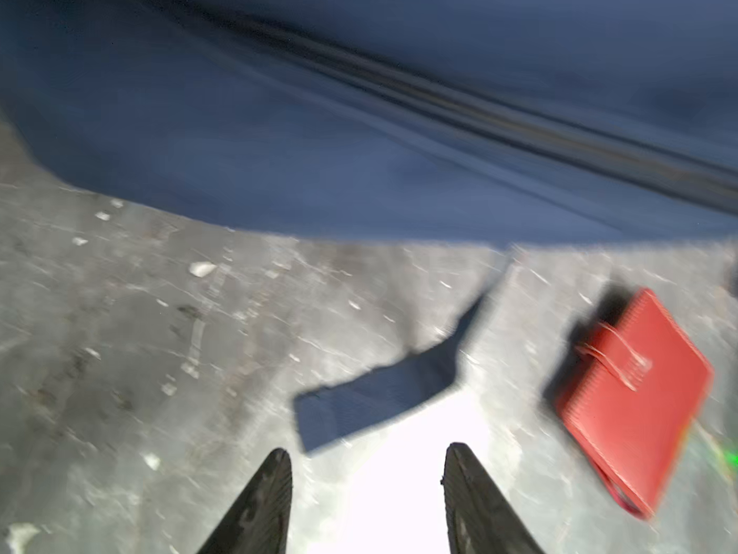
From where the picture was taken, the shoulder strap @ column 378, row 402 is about 0.174 m away.
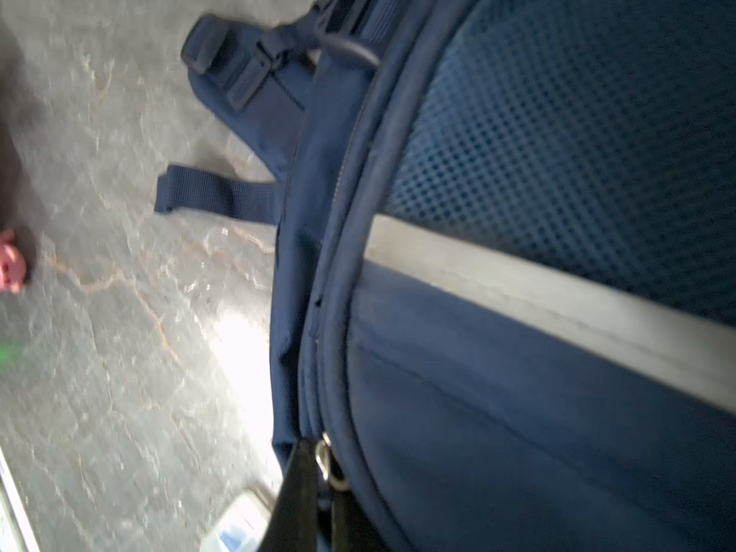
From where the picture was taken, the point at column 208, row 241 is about 0.195 m away.
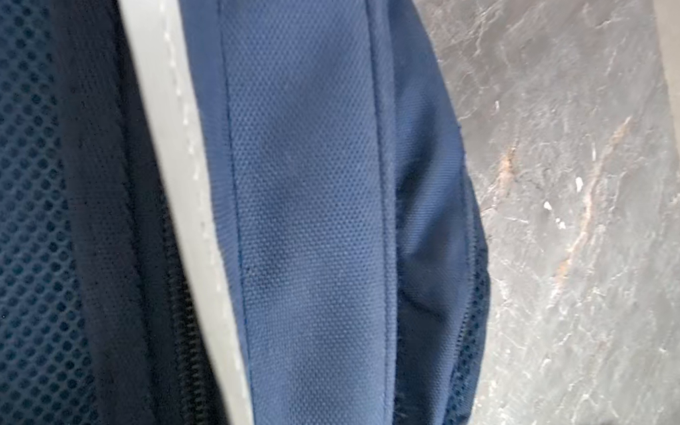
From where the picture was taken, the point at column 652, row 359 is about 0.464 m away.
